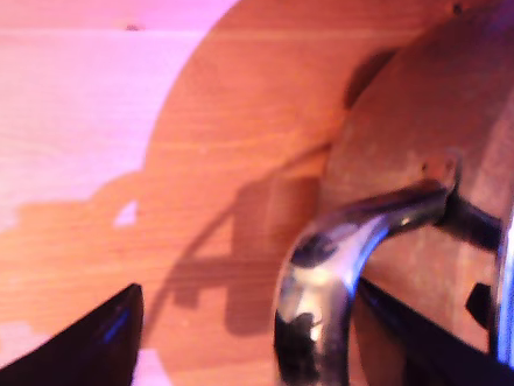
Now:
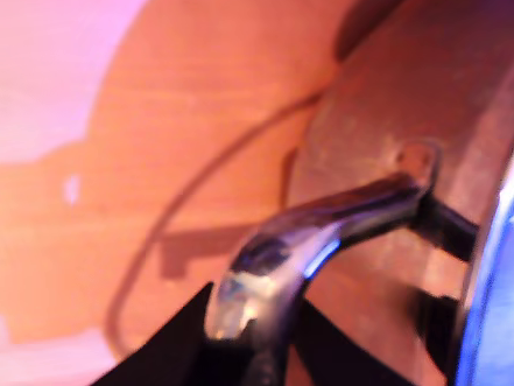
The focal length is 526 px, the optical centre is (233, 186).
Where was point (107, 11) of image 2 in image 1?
[130, 72]
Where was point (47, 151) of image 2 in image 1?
[73, 199]
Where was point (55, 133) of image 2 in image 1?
[81, 183]
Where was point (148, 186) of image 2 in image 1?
[167, 231]
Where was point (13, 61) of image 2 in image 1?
[45, 118]
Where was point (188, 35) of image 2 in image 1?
[202, 92]
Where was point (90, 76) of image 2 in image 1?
[114, 130]
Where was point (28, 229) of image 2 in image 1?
[54, 274]
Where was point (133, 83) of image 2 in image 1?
[153, 136]
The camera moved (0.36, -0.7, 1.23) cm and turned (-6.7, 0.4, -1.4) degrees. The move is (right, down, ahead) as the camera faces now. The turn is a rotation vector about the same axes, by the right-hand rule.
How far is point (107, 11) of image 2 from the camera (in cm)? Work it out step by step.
In image 1: (130, 72)
Lens distortion: small
Without the rotation = (130, 72) rotated by (6.7, -0.4, 1.4) degrees = (126, 3)
Disparity in x = 126 - 107 = 19 px
Pixels from centre = 126 - 233 = -107 px
Depth = (focal length * move right - pixels from centre * move ahead) / disparity = (526 * 0.36 - (-107) * 1.23) / 19 = (189.36 - (-131.61)) / 19 = 320.97 / 19 = 16.9 cm
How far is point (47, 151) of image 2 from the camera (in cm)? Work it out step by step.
In image 1: (73, 199)
Lens distortion: small
Without the rotation = (73, 199) rotated by (6.7, -0.4, 1.4) degrees = (69, 133)
Disparity in x = 69 - 47 = 22 px
Pixels from centre = 69 - 233 = -164 px
Depth = (focal length * move right - pixels from centre * move ahead) / disparity = (526 * 0.36 - (-164) * 1.23) / 22 = (189.36 - (-201.72)) / 22 = 391.08 / 22 = 17.8 cm
